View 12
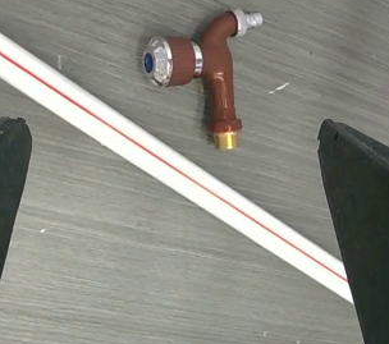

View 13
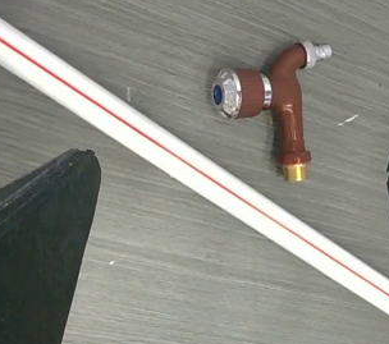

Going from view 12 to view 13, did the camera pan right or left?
Left.

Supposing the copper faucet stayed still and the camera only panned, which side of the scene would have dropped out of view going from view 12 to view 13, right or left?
Right.

